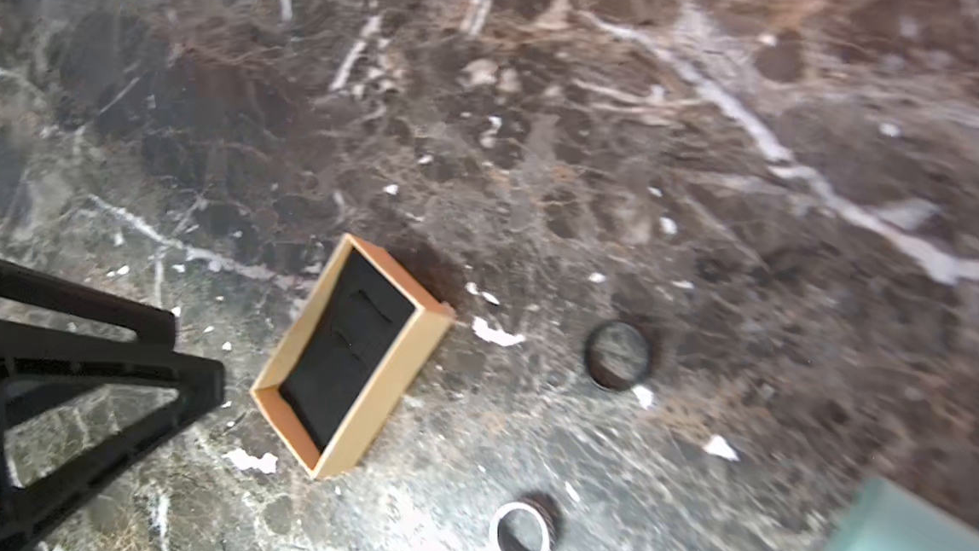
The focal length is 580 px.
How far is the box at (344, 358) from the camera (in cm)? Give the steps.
Physical span ≈ 8.2 cm
Edge pixels: (287, 444), (404, 270)
Span in the image = √((404 − 287)² + (444 − 270)²) = 210 px
Distance from the camera = focal length × physical span / span in the image = 580 × 8.2 / 210 = 22.6 cm
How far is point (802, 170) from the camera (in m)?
0.181
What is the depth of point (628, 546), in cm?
19.0
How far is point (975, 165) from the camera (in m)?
0.161
